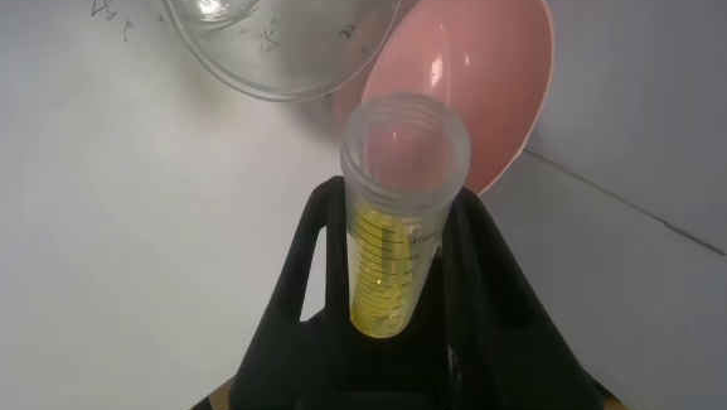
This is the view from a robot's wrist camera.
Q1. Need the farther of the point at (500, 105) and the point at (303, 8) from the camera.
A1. The point at (500, 105).

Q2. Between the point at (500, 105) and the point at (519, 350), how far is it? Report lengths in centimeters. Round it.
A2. About 25 centimeters.

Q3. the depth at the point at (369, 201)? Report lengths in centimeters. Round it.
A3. About 11 centimeters.

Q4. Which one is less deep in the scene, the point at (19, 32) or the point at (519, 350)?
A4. The point at (519, 350).

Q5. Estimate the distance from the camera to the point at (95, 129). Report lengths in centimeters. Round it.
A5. About 21 centimeters.

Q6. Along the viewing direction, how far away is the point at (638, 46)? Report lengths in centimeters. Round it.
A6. About 28 centimeters.

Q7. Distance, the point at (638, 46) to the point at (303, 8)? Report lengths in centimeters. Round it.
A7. About 23 centimeters.

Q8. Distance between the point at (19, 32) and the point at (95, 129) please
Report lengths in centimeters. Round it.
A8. About 5 centimeters.

